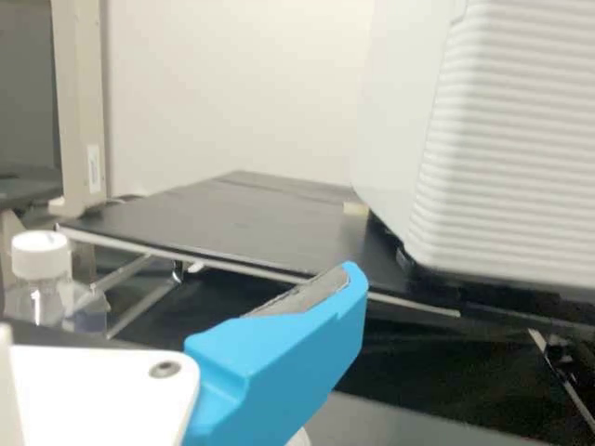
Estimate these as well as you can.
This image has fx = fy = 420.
[INFO] the point at (305, 150) depth (from camera) (inches): 42
[INFO] true distance the point at (305, 150) to the point at (529, 32) (inches): 32
[INFO] shallower of the big white incubator @ (521, 139) and the point at (151, 15): big white incubator @ (521, 139)
[INFO] distance the big white incubator @ (521, 139) to the point at (18, 228) (inches): 18
